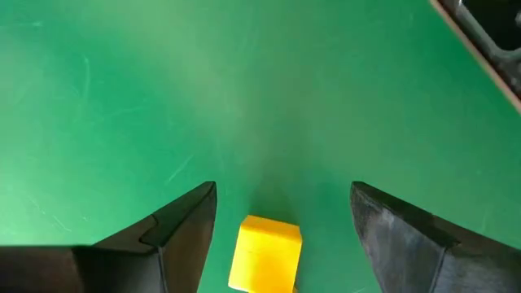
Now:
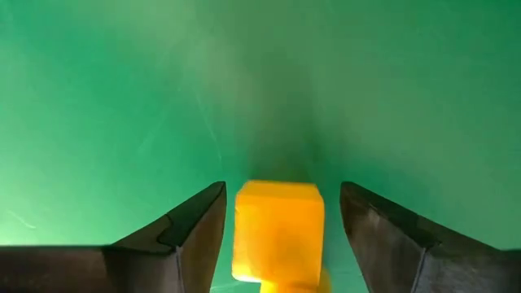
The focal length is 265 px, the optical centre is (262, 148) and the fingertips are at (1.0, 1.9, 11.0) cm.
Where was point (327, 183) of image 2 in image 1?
[308, 224]
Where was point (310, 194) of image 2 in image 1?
[293, 231]
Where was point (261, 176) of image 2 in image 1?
[259, 213]
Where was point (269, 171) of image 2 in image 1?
[266, 212]
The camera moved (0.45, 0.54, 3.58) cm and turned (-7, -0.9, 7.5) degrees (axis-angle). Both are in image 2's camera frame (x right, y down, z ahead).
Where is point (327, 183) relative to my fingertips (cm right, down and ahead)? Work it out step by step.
Match in image 1: (308, 224)
Lens distortion: small
Corrected for the turn = (308, 224) rotated by (7, 0.9, -7.5) degrees = (318, 184)
Disparity in x = 318 - 327 = -9 px, too small to triangulate
Depth by eye ~ 11.0 cm
Right of the camera = (x - centre x) * depth / focal length = (327 - 262) * 11.0 / 265 = 2.7 cm
Down from the camera = (y - centre y) * depth / focal length = (183 - 148) * 11.0 / 265 = 1.5 cm
From the fingertips = (right, down, depth) - fingertips = (2.7, 1.5, 11.0) - (1.0, 1.9, 11.0) = (1.7, -0.4, 0.0) cm
Between the fingers? yes
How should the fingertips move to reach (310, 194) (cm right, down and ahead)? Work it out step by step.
Match in image 1: (293, 231)
Lens distortion: small
Corrected for the turn = (293, 231) rotated by (7, 0.9, -7.5) degrees = (304, 192)
Disparity in x = 304 - 310 = -6 px, too small to triangulate
Depth by eye ~ 9.1 cm
Right of the camera = (x - centre x) * depth / focal length = (310 - 262) * 9.1 / 265 = 1.6 cm
Down from the camera = (y - centre y) * depth / focal length = (194 - 148) * 9.1 / 265 = 1.6 cm
From the fingertips = (right, down, depth) - fingertips = (1.6, 1.6, 9.1) - (1.0, 1.9, 11.0) = (0.6, -0.3, -1.9) cm
Between the fingers? yes
